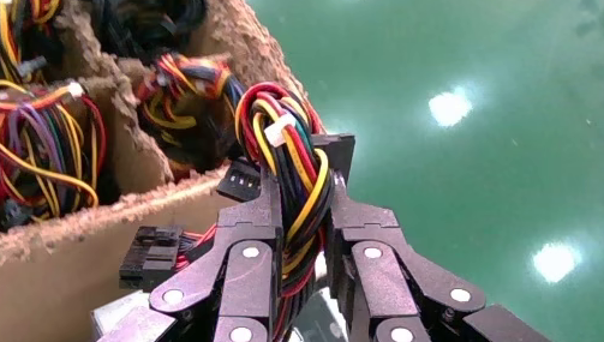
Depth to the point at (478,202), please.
Approximately 1.70 metres

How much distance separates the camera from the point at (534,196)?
Approximately 1.82 metres

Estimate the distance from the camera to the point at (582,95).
Approximately 2.29 metres

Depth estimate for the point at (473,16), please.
Approximately 2.29 metres

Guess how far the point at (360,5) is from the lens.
Approximately 2.04 metres

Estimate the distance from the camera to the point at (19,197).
Approximately 0.26 metres

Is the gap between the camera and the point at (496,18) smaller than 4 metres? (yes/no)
Yes

